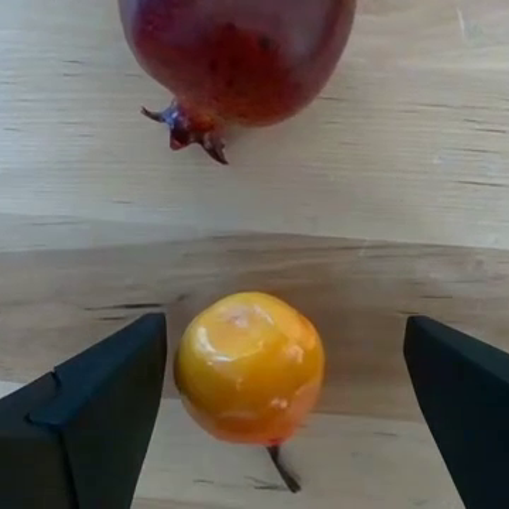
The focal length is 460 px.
is the dark red fruit at <238, 57> sitting to the right of the fingers? True or false?
False
If someone slid the dark red fruit at <238, 57> over to the small orange fruit at <249, 364>, would it travel up or down in the frame?
Down
